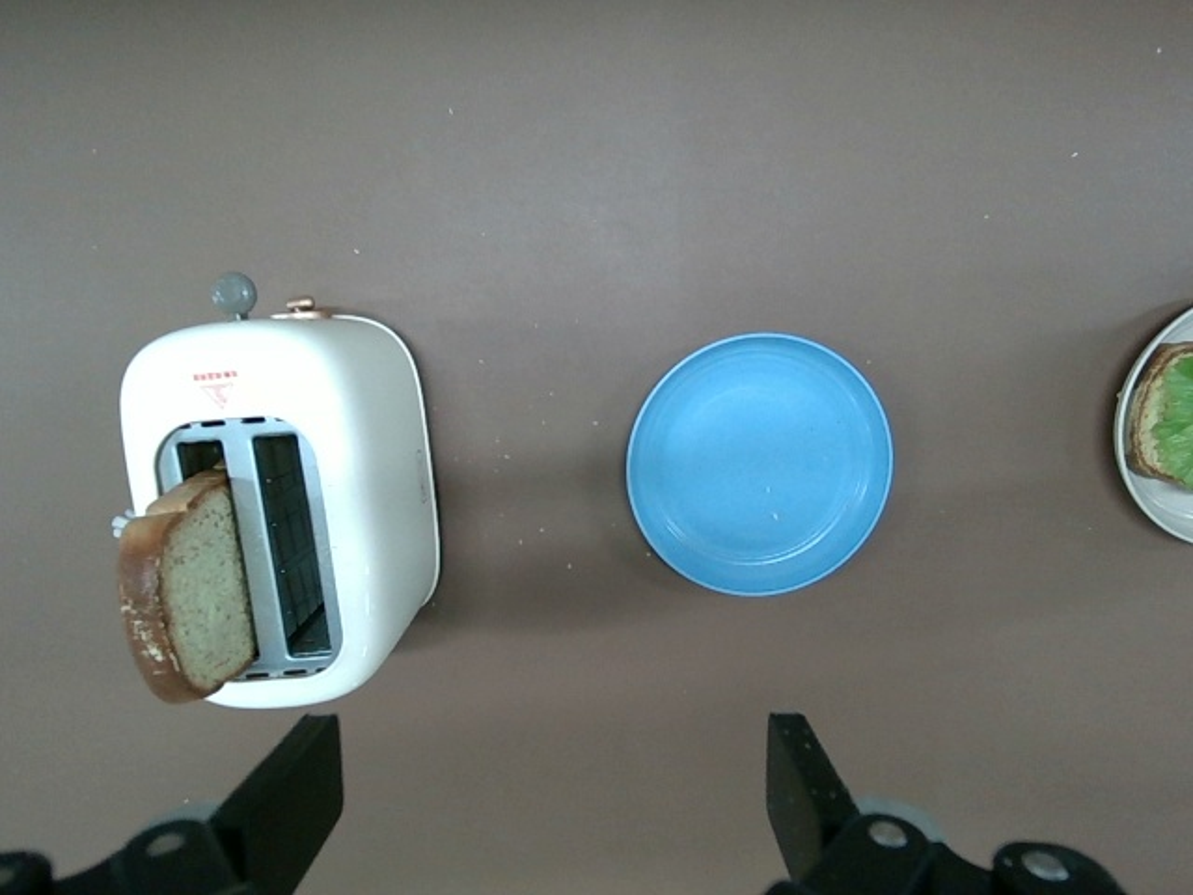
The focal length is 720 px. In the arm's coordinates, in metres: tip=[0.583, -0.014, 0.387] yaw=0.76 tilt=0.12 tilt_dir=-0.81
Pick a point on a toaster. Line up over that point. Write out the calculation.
Toaster: pixel (373, 468)
Spot straight below the gripper: (589, 432)
Gap right in the picture ≈ -0.123 m
Gap up in the picture ≈ 0.004 m
Picture right, in the arm's axes = (cos(yaw), sin(yaw)) = (cos(0.76), sin(0.76)) = (0.725, 0.689)
Picture up, in the arm's axes = (-sin(yaw), cos(yaw)) = (-0.689, 0.725)
Move = gap right * picture right + gap up * picture up = -0.123 * (0.725, 0.689) + 0.004 * (-0.689, 0.725) = (-0.092, -0.082) m
New position = tip + move = (0.583, -0.014) + (-0.092, -0.082) = (0.491, -0.096) m
Distance to move = sqrt((-0.092)^2 + (-0.082)^2) = 0.123 m
Lined up before the move (within 0.02 m)? 0.123 >= 0.02, so no
